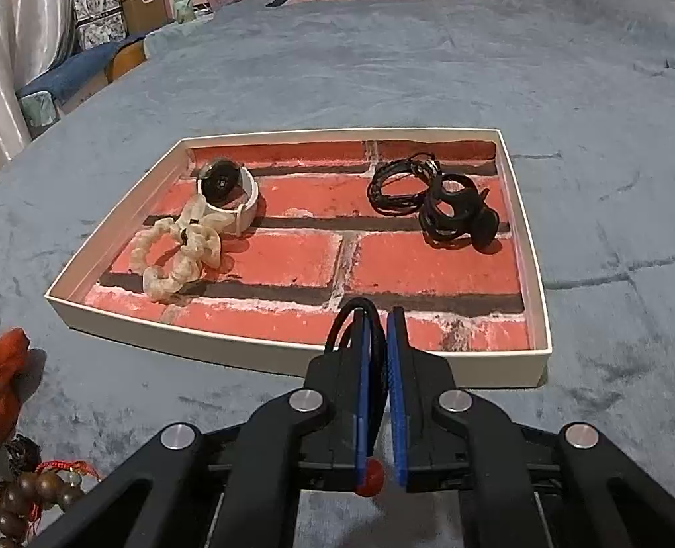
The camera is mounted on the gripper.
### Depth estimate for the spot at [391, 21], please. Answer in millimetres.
829

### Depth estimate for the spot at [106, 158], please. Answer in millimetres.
493

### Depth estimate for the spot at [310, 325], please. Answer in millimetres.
253

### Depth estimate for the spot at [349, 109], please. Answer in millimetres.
479

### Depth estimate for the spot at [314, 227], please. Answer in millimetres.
322

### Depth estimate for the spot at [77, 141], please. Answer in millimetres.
564

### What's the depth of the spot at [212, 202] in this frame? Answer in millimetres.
345

